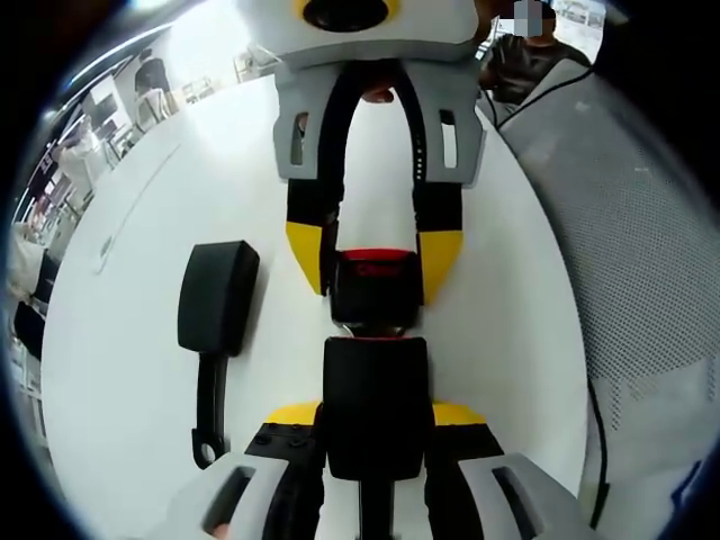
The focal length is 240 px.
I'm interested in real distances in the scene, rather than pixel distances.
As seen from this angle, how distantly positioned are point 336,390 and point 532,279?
14.6 cm

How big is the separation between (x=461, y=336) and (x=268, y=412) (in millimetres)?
118

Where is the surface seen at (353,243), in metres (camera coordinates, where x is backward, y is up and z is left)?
(-0.154, 0.029, 0.011)

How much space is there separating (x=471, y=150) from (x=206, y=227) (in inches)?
8.07

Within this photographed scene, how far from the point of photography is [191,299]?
0.111m

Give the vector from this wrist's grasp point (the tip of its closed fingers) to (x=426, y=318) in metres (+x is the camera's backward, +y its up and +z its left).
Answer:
(-0.017, 0.041, -0.028)

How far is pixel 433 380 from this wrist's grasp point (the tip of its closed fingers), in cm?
3.2

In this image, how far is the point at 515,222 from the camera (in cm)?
16.3

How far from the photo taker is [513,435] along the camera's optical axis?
0.332 feet

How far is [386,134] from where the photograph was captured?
212 mm

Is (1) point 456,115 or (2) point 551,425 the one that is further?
(2) point 551,425

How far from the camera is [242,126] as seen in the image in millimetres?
249

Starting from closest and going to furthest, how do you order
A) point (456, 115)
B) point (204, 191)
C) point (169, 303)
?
1. point (456, 115)
2. point (169, 303)
3. point (204, 191)

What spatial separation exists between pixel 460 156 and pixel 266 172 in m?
0.184

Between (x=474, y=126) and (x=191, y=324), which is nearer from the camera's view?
(x=474, y=126)

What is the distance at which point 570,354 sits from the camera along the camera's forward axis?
11.8cm

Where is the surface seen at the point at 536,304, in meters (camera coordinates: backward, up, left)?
(-0.134, -0.011, -0.112)

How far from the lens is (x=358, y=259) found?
0.118 meters

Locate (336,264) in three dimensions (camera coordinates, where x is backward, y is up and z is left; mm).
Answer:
(-120, 12, 17)

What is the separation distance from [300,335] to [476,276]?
114 millimetres

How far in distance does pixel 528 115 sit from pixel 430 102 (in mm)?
270

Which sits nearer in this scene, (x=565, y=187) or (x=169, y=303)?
(x=169, y=303)

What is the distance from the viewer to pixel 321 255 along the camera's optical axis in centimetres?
11.9

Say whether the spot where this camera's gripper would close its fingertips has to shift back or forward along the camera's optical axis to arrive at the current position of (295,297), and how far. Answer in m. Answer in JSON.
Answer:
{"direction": "forward", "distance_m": 0.024}

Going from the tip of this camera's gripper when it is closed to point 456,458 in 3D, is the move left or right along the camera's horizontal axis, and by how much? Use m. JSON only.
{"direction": "right", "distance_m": 0.023}

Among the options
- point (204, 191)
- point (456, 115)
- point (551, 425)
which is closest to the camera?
point (456, 115)

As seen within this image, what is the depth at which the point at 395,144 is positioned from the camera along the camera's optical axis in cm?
20.3
